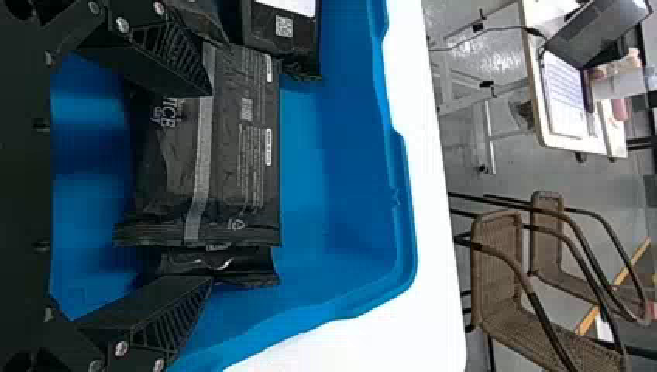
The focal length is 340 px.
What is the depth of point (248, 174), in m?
0.219
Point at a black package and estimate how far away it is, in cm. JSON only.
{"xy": [206, 143], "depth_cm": 20.4}
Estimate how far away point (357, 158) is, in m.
0.278
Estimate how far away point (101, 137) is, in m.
0.194
